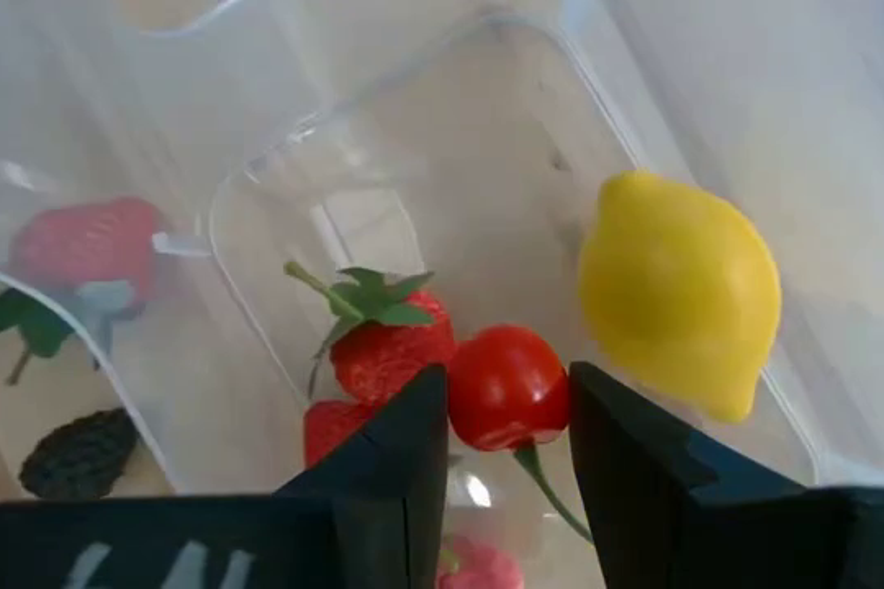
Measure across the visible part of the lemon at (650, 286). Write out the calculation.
Real span: about 4.5 cm
Opposite edges: (579, 263), (777, 327)
Span in pixels = sqrt((777 - 579)^2 + (327 - 263)^2) = 208 px
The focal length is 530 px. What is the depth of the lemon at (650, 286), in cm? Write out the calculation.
Distance = focal length * real span / span in pixels = 530 * 4.5 / 208 = 11.5 cm
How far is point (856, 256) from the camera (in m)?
0.149
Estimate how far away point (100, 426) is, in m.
0.145
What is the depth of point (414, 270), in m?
0.153
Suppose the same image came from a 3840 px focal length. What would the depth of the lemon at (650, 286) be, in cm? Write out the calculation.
Distance = focal length * real span / span in pixels = 3840 * 4.5 / 208 = 83.1 cm
